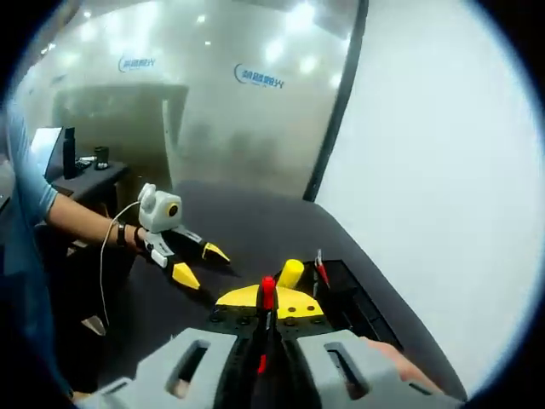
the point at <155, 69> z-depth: 546 millimeters
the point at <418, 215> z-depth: 400 millimeters
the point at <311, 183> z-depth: 967 millimeters
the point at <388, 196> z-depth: 523 millimeters
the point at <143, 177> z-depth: 775 millimeters
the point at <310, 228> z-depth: 650 millimeters
